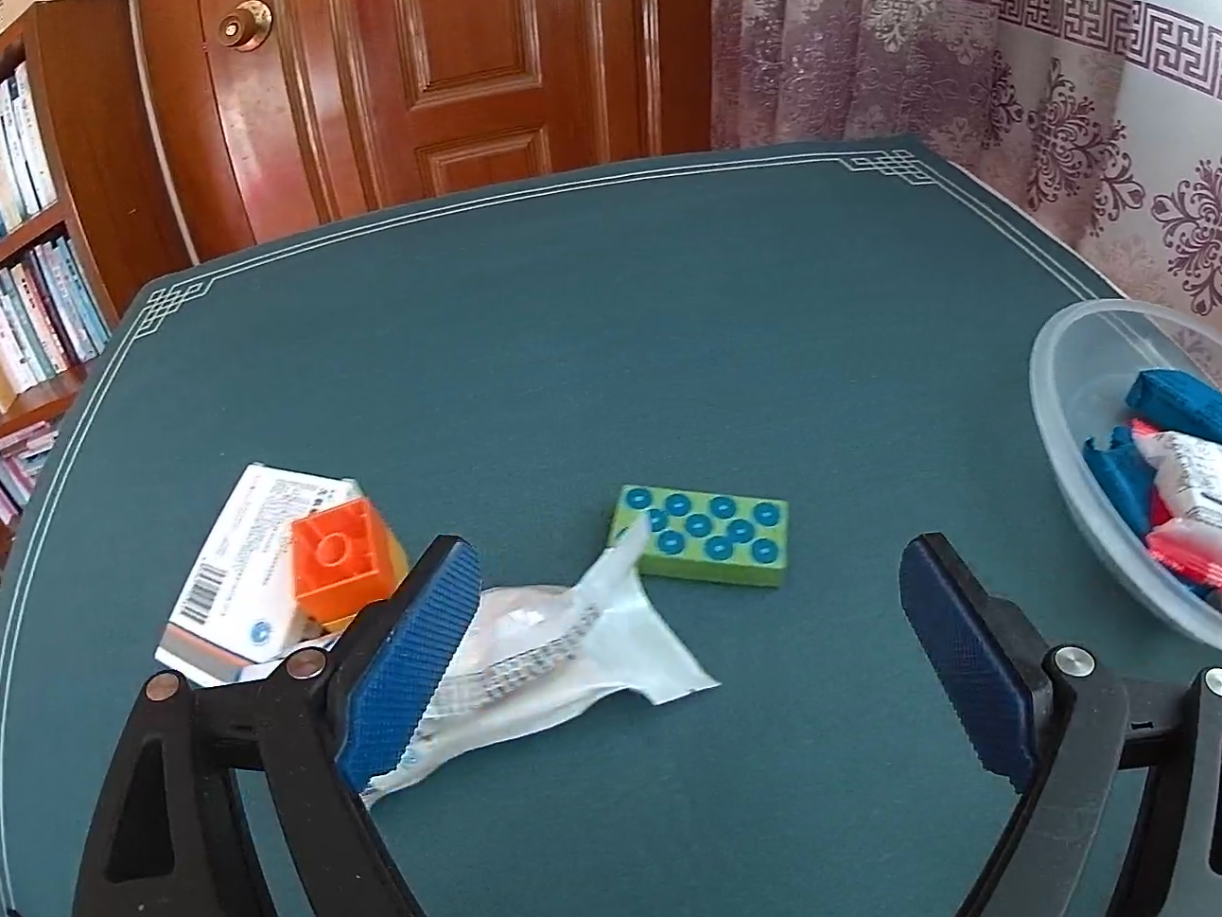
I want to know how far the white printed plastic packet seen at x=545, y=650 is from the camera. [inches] Roughly 5.2 inches.
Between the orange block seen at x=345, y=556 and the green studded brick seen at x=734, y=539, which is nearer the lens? The orange block.
